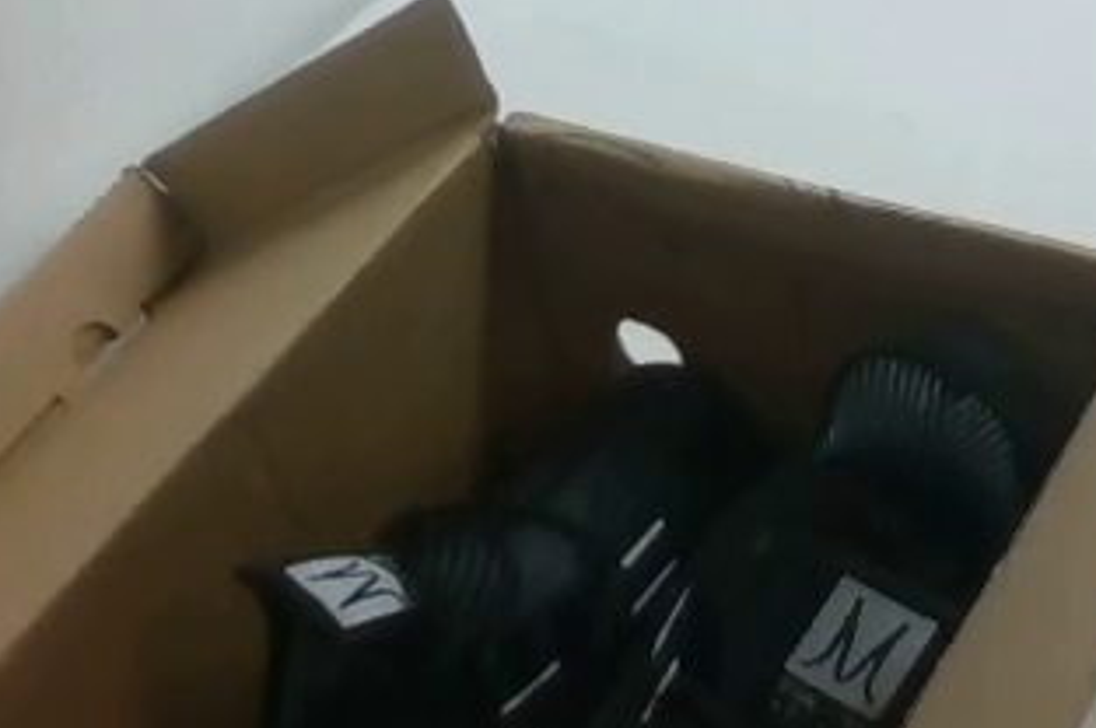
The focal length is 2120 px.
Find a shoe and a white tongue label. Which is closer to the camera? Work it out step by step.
Shoe: pixel (449, 659), depth ≈ 55.6 cm
White tongue label: pixel (870, 642), depth ≈ 48.7 cm
Compare the depths: 48.7 < 55.6
Closer to the camera: white tongue label
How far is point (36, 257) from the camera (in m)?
0.857
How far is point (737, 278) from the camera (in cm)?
62.7
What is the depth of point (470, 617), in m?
0.565
